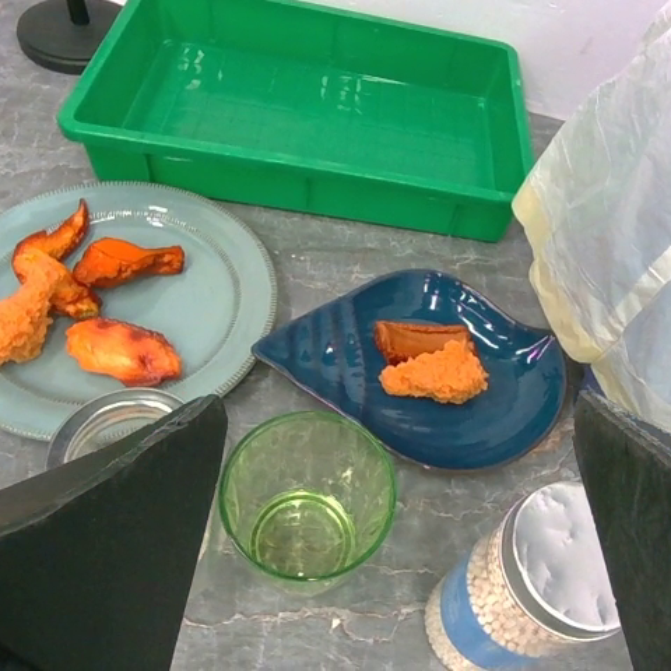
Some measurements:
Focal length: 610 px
gripper lateral delta to the jar @ (x=522, y=601) = right 46 mm
the small green cup @ (x=308, y=482) along-axis offset from fingertips = 80 mm
lateral correction for the small green cup @ (x=308, y=482) = left 55 mm
